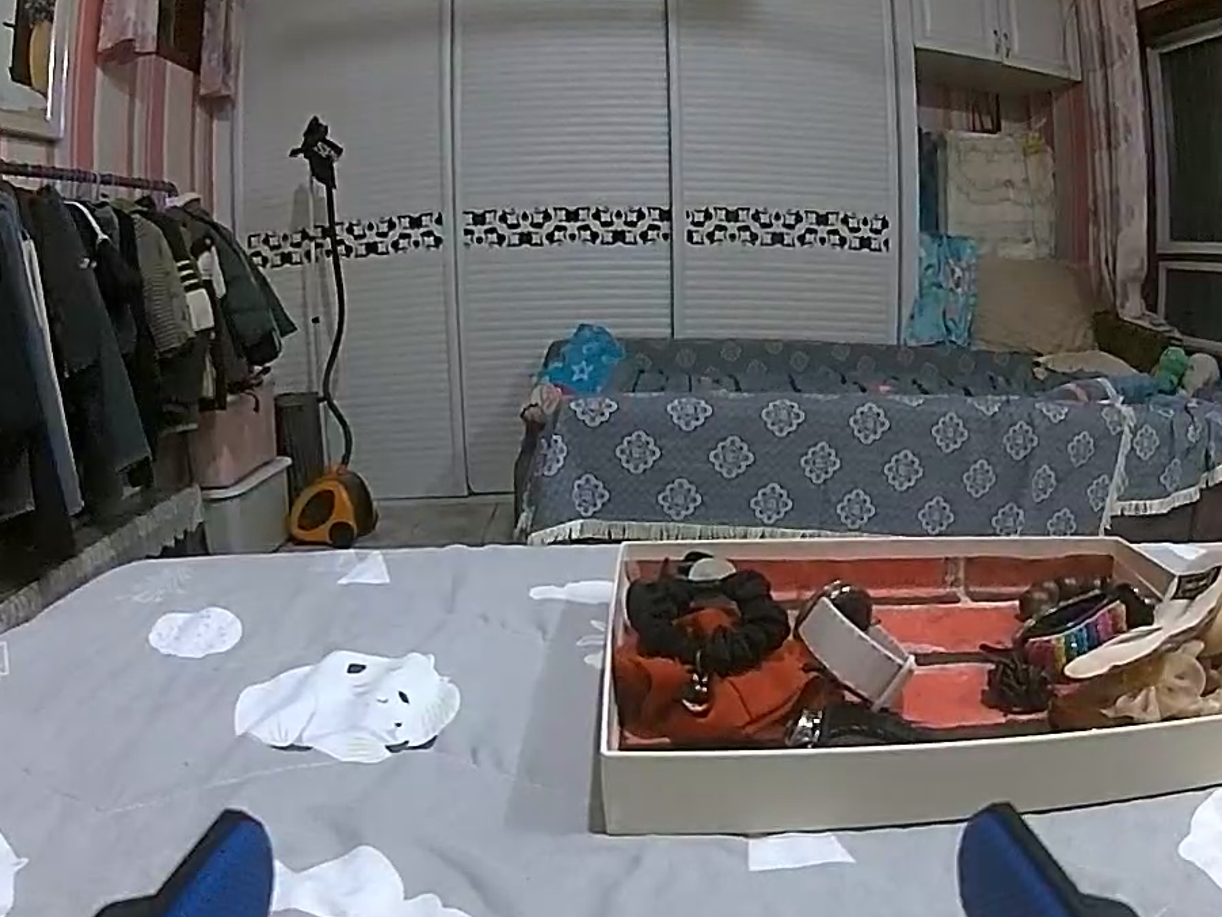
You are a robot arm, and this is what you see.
How wide do my fingers need to spread to hold the black scrunchie seen at (658, 602)?
Answer: 0.065m.
What's the distance from my viewpoint to the black scrunchie seen at (658, 602)?
Answer: 0.349m.
